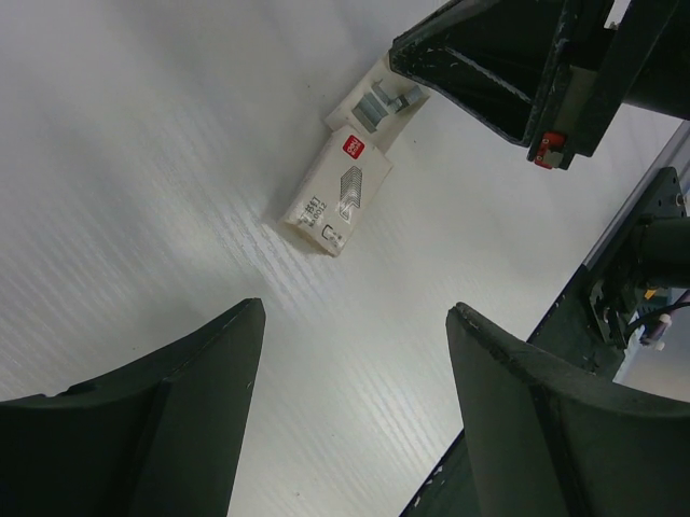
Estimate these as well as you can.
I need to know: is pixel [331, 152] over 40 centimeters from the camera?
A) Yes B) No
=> B
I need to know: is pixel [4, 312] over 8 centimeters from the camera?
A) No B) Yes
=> B
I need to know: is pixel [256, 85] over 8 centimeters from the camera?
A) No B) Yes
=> B
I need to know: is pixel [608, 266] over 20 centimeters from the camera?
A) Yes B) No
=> A
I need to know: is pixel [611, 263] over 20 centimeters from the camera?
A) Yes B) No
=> A
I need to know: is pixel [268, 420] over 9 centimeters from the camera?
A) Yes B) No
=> A
